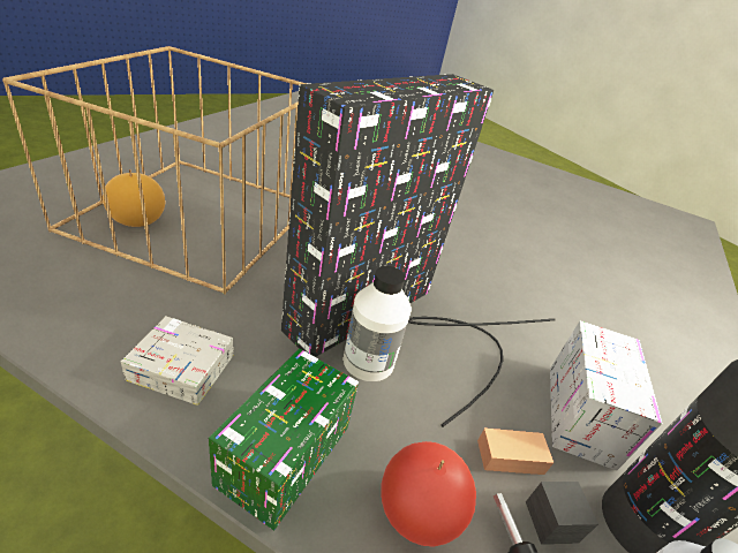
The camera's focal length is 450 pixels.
Operator: Quick one: depth of the bottle @ 377,326, in cm? Just the number.
Robot: 44.5
Operator: please estimate depth for the spot at 419,214
Measure in cm. Just the number.
Robot: 50.1
Operator: Say whether the box @ 601,396 is located less than 60 centimetres from the camera that shot this.
Robot: yes
Operator: Estimate how far from the lens the spot at 403,217 is. Measure in cm. Just the number.
Robot: 47.9
Operator: Compute the depth of the spot at 162,305 in camera coordinates. Measure in cm. Just the number.
Robot: 53.2
Operator: Compute the depth of the spot at 352,249 in camera coordinates. Measure in cm. Just the number.
Robot: 44.4
